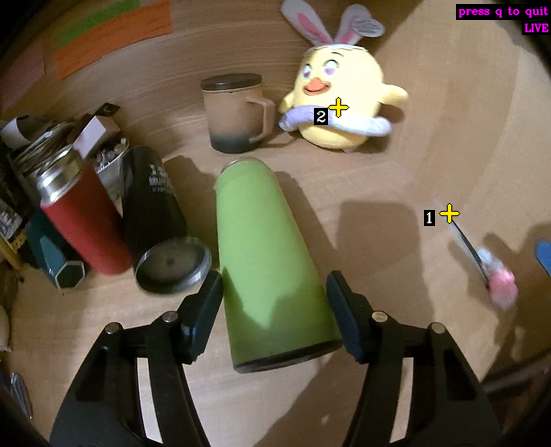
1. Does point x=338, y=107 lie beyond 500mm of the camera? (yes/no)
No
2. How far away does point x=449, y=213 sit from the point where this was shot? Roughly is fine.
About 230mm
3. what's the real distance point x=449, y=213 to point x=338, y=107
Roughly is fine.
About 221mm
